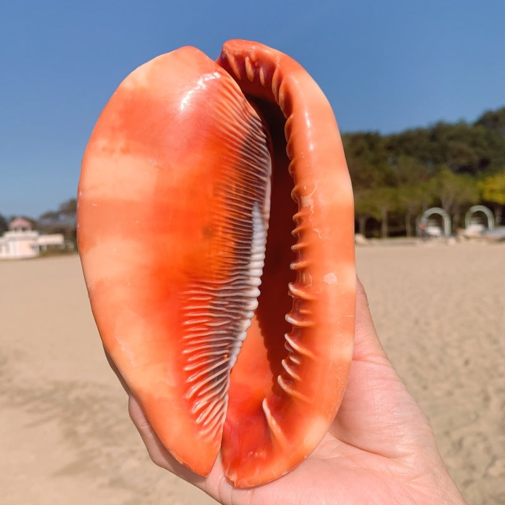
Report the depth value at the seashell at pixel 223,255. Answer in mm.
278 millimetres, roughly.
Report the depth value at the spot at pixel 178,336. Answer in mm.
275 millimetres, roughly.
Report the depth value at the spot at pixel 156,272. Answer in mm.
274 millimetres, roughly.
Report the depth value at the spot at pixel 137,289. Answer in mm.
274 millimetres, roughly.
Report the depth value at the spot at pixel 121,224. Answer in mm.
274 millimetres, roughly.
